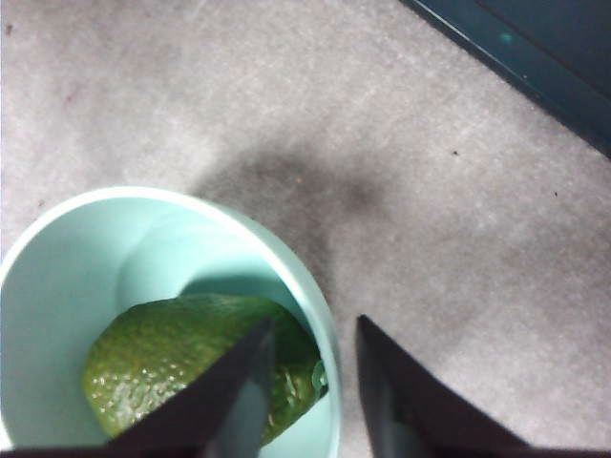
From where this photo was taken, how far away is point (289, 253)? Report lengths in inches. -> Approximately 5.1 inches.
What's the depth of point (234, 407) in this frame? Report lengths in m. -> 0.081 meters.
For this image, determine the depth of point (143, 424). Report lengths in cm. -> 7.3 centimeters from the camera.
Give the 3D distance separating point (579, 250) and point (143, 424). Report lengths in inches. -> ~5.4 inches
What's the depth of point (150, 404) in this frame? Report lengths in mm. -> 125 millimeters, roughly.
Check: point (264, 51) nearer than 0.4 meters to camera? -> Yes.
